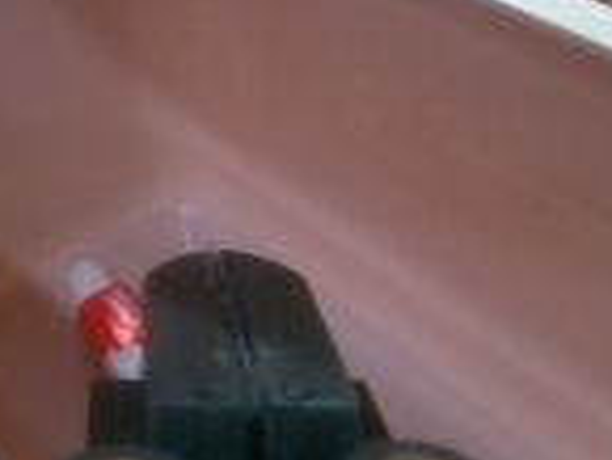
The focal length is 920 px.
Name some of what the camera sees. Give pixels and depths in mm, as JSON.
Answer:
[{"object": "box", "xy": [508, 183], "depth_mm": 251}]

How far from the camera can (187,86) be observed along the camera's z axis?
32.0 centimetres

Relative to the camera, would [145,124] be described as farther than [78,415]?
Yes

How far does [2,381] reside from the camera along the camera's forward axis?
0.293 meters

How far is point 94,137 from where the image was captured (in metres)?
0.318

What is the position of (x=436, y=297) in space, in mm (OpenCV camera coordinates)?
(39, 21, 296)

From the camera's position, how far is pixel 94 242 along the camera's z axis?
338mm

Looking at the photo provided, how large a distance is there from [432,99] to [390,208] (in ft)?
0.150

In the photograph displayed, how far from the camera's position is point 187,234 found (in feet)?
1.134

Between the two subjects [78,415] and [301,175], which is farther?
[301,175]

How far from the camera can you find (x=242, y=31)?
29.2 centimetres

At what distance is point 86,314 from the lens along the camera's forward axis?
294mm

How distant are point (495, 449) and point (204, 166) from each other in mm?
141

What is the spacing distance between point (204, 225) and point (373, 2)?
0.415 ft

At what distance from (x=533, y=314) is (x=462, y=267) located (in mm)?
24

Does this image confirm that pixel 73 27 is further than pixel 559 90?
Yes

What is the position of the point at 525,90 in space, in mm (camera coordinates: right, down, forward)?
(50, -33, 232)

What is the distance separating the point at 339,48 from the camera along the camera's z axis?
267mm
